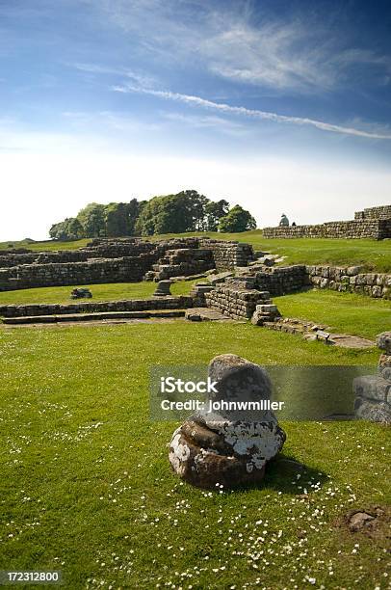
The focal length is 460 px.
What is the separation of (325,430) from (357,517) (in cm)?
274

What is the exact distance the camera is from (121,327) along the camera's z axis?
66.0ft

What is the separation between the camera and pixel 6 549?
6.05m

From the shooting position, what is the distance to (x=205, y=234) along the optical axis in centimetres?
5628

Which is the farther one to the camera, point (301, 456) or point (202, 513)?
point (301, 456)

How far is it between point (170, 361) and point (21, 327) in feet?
33.8

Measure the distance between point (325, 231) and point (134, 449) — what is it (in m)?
33.2

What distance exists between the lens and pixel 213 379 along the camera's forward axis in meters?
7.49

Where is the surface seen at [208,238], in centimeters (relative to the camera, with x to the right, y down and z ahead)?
(124, -537, 4353)

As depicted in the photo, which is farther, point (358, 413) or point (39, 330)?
point (39, 330)

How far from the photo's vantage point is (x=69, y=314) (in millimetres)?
23438

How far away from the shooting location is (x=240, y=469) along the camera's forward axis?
705cm

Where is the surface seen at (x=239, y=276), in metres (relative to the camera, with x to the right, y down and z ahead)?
(2.43, -1.04, 25.38)

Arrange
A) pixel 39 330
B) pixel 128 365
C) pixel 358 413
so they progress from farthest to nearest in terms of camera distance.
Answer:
pixel 39 330
pixel 128 365
pixel 358 413

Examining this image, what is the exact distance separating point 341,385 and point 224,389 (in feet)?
16.4

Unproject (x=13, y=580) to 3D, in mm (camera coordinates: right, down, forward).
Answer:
(-2243, 3509, 5613)

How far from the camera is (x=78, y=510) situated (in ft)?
22.1

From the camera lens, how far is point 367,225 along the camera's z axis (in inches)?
1303

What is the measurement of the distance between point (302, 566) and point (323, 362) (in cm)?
772

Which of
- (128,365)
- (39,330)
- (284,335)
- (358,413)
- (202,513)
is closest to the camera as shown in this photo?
(202,513)

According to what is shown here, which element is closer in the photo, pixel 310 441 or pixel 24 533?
pixel 24 533

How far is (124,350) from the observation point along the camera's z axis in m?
15.4

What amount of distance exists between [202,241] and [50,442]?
112ft
